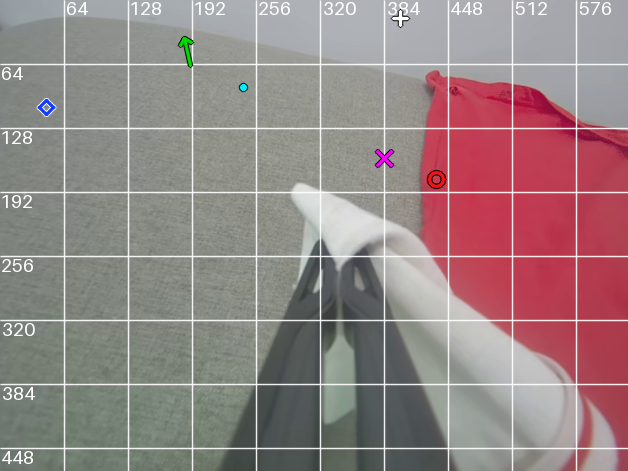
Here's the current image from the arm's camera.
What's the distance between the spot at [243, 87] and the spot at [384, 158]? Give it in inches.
5 inches

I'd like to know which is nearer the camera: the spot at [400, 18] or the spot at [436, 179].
the spot at [436, 179]

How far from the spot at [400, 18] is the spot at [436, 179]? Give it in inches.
14 inches

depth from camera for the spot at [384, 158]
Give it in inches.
9 inches

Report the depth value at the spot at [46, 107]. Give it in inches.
9 inches

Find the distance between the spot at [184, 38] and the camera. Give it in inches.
13 inches

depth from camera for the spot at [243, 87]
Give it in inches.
11 inches

